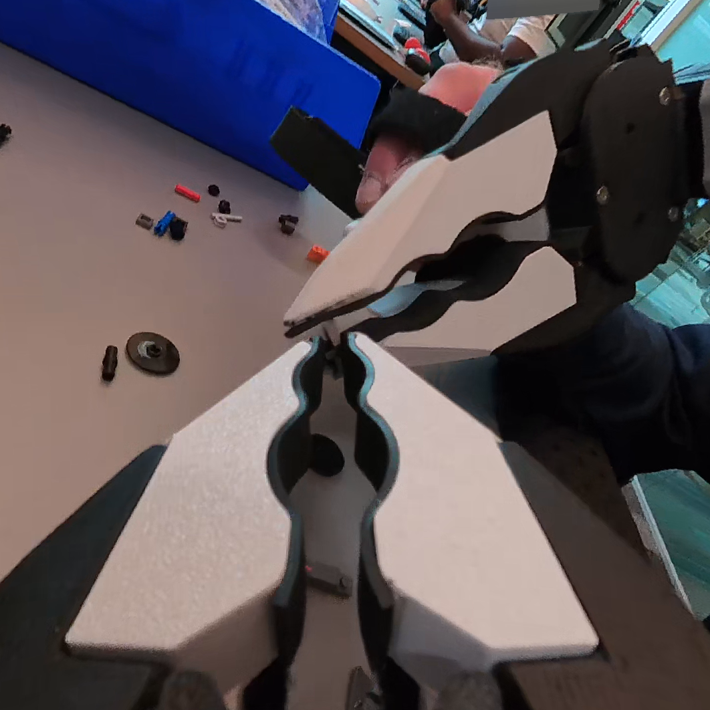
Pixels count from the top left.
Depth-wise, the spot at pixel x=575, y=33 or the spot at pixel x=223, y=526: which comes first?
That would be the spot at pixel x=223, y=526.
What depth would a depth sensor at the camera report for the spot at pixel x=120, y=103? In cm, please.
The spot at pixel x=120, y=103 sits about 38.1 cm away.
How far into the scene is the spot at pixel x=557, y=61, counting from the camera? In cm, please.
Roughly 17.2 cm from the viewpoint.
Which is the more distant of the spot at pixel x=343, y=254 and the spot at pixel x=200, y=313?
I'd go with the spot at pixel x=200, y=313.
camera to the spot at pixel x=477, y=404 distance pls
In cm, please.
It's about 38.2 cm away.
